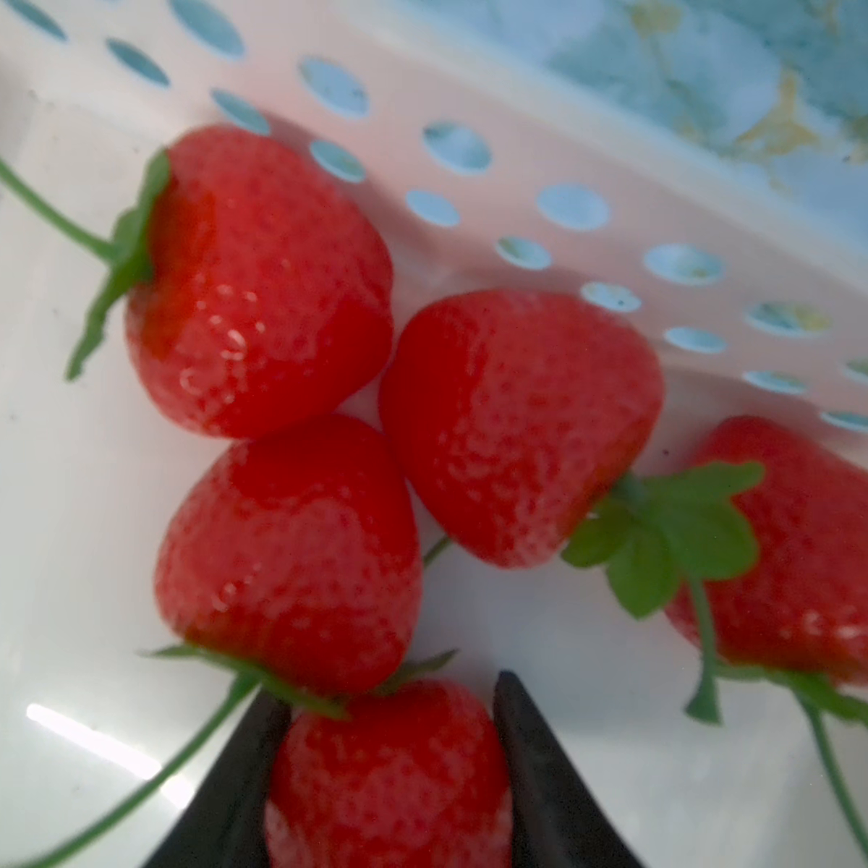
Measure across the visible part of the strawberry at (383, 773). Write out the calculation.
True size ≈ 3.6 cm
Opposite edges: (271, 773), (507, 773)
Size in pixels = 507 - 271 = 236 px
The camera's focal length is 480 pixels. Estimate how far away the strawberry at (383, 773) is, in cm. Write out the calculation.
Depth = focal length × true size / size in pixels = 480 × 3.6 / 236 = 7.3 cm
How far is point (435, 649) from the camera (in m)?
0.092
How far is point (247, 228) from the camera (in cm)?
6.3
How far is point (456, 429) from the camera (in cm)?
6.8
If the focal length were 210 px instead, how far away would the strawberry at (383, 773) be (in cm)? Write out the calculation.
Depth = focal length × true size / size in pixels = 210 × 3.6 / 236 = 3.2 cm
